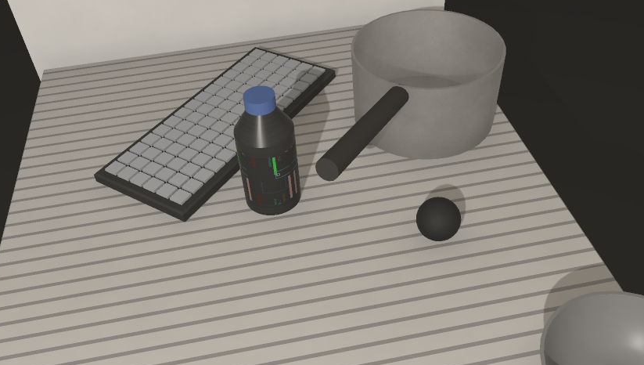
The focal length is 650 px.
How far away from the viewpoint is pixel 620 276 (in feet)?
5.780

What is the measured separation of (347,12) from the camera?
936mm

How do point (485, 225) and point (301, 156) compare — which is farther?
point (301, 156)

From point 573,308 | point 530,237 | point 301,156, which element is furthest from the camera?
point 301,156

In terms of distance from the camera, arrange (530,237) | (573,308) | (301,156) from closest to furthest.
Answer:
(573,308), (530,237), (301,156)

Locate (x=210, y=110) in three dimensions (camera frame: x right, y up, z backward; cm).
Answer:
(-13.6, 8.8, -78.3)

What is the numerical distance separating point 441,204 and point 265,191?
17.4cm

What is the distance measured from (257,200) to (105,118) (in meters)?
0.275

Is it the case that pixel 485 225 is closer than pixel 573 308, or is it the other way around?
pixel 573 308

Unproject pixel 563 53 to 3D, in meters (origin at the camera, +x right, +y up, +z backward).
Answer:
(0.969, 0.518, -2.595)

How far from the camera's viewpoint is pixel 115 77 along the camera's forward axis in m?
0.880

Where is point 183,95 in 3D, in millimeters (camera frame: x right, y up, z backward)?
(-180, 112, -838)

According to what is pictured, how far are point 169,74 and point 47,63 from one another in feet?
0.585

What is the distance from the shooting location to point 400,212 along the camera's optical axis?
662mm

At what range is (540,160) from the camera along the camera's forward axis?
6.990 feet

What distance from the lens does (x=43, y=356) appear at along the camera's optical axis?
1.828ft

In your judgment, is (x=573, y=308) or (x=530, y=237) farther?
(x=530, y=237)

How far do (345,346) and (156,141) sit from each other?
343 millimetres

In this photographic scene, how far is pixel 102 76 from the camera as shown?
88.4 centimetres

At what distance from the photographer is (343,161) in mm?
544

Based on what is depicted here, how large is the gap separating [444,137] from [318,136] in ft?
0.492

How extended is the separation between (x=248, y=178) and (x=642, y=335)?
37.5 cm

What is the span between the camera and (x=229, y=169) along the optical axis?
70.6 cm
